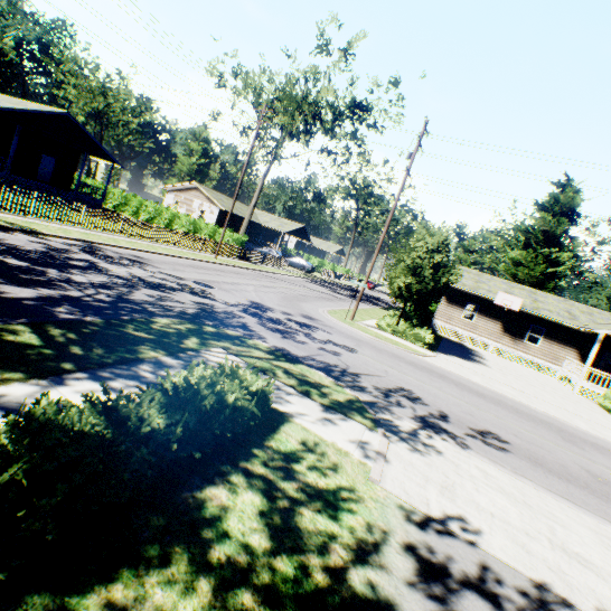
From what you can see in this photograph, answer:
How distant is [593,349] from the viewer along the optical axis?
80.9 feet

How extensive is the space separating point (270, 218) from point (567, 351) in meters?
43.9

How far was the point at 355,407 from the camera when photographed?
27.5 ft

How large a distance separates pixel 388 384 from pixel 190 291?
26.7 ft

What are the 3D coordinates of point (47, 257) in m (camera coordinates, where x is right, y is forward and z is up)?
(-8.48, 11.33, 1.58)

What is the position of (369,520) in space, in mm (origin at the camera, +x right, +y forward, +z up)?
(846, 5020, -2865)

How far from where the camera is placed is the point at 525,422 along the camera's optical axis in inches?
517

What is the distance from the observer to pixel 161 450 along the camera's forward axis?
4.14 m

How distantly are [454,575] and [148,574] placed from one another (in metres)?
3.62

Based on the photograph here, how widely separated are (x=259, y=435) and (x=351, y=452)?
65.7 inches

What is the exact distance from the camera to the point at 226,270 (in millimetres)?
23876

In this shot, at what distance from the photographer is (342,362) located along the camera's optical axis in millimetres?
12146

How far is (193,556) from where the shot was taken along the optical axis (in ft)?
11.6

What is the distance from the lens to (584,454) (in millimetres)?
11917

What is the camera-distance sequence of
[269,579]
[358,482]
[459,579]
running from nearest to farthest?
[269,579] < [459,579] < [358,482]

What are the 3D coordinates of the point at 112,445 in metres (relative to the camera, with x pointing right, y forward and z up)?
(-1.91, 3.54, -1.38)

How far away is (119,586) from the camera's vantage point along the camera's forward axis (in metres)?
3.03

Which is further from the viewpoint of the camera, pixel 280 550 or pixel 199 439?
pixel 199 439

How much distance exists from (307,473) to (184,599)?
2.56 metres

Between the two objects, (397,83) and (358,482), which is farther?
(397,83)

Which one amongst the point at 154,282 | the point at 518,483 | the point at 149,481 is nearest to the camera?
the point at 149,481

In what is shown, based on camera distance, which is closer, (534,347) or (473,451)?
(473,451)

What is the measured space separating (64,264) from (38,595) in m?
10.9
